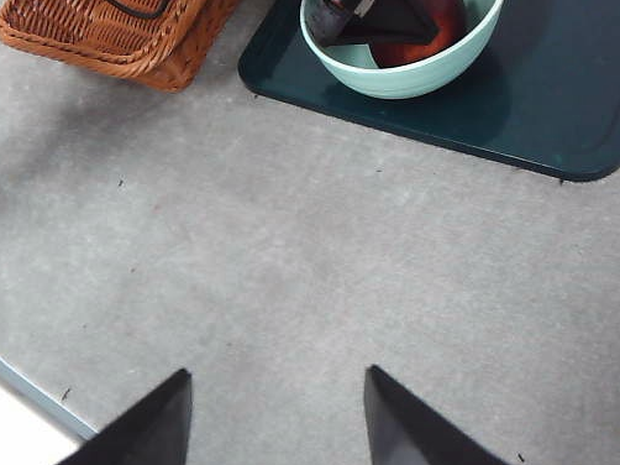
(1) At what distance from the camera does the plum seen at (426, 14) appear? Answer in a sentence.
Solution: It's 31.6 cm away.
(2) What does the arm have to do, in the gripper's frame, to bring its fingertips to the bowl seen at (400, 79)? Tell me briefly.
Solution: Roughly 7.0 cm right, 4.9 cm up and 22.2 cm forward.
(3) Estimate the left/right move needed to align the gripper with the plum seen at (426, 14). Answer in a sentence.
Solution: It's 8.5 cm right.
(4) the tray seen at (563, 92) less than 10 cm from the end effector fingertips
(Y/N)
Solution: N
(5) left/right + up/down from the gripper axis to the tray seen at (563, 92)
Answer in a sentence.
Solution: Aligning the claw with the tray seen at (563, 92) in gripper coordinates takes 16.7 cm right and 4.1 cm up.
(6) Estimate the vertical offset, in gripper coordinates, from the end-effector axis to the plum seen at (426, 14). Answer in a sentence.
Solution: For the arm to point straight at the plum seen at (426, 14), its up/down shift in the gripper's own frame is 8.3 cm up.
